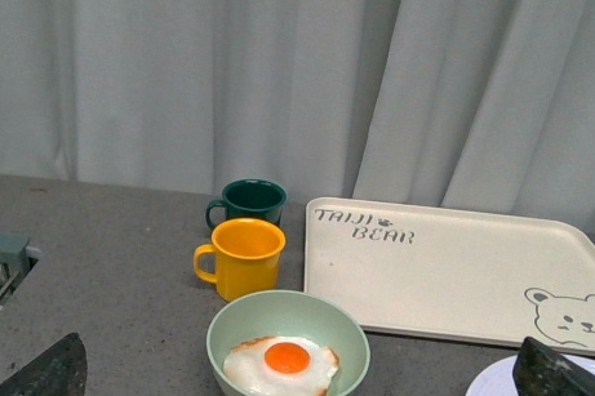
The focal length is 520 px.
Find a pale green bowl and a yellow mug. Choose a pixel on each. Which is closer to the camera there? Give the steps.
Pale green bowl: at (270, 312), depth ≈ 48.4 cm
Yellow mug: at (247, 245), depth ≈ 57.2 cm
Depths: 48.4 < 57.2
Closer: pale green bowl
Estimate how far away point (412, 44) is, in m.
0.607
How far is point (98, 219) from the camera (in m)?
0.696
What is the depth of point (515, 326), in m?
0.549
